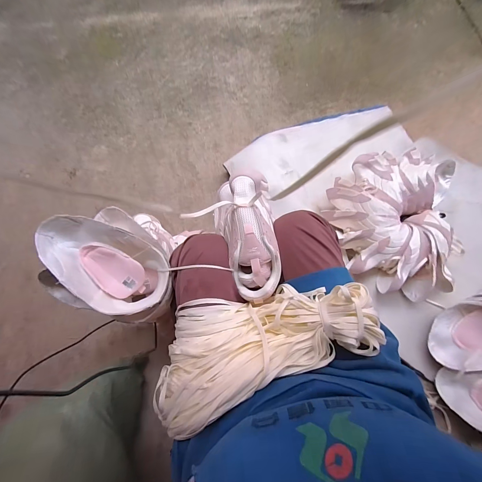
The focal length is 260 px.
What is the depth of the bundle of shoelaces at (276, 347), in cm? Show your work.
Endpoints: (153, 397), (371, 298)
Physical size ≈ 37.1 cm
Apparent size = √((371 - 153)² + (397 - 298)²) = 239 px
Depth = focal length × physical size / apparent size = 260 × 37.1 / 239 = 40.4 cm
